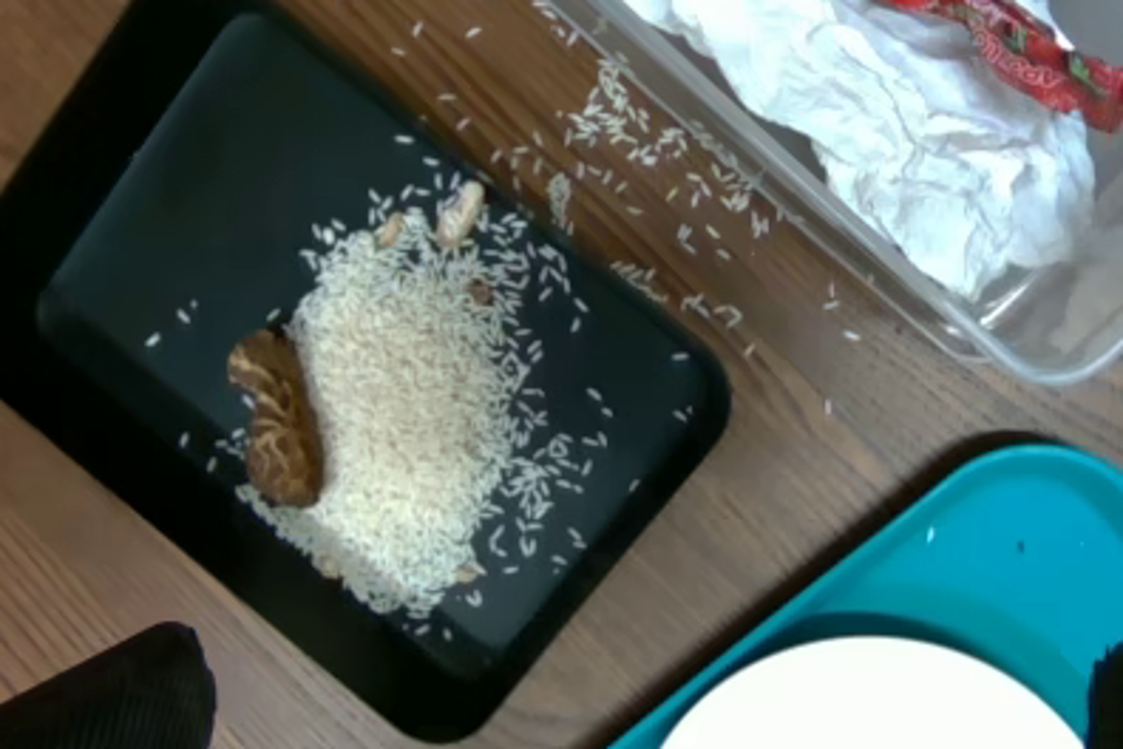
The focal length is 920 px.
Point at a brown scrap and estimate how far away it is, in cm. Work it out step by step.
Location: (285, 452)
Edge pixels: (259, 334), (294, 506)
Size in pixels = √((294 − 259)² + (506 − 334)²) = 176 px
Physical size ≈ 7.0 cm
Distance from the camera = focal length × physical size / size in pixels = 920 × 7.0 / 176 = 36.6 cm
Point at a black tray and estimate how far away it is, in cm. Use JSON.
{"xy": [219, 146], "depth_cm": 37.5}
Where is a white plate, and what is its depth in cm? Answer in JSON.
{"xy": [869, 747], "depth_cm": 36.1}
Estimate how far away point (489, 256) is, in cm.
36.8
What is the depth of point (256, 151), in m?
0.37
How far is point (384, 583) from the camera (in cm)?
38.1
